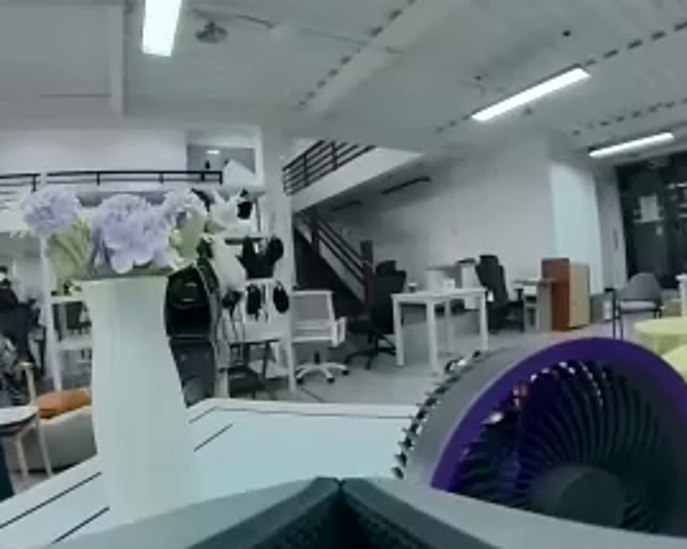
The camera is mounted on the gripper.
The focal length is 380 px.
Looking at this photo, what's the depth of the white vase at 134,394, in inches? The white vase at 134,394 sits about 11.7 inches away.
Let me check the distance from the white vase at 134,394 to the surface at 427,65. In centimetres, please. roughly 367.2 centimetres
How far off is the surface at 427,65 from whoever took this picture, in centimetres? It's about 322.7 centimetres away.
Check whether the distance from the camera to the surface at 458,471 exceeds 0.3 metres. no
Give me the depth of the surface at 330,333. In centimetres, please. About 340.5 centimetres.
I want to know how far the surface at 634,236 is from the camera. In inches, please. Its depth is about 187.7 inches.
